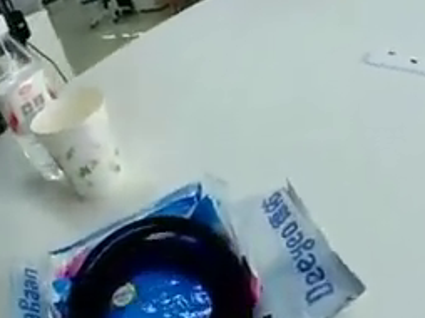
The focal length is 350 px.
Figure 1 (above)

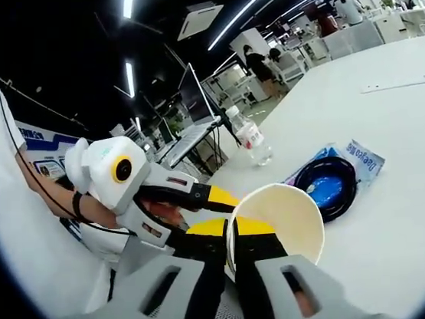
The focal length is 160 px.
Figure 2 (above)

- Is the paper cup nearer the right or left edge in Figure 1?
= left
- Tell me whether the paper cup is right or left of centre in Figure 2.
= right
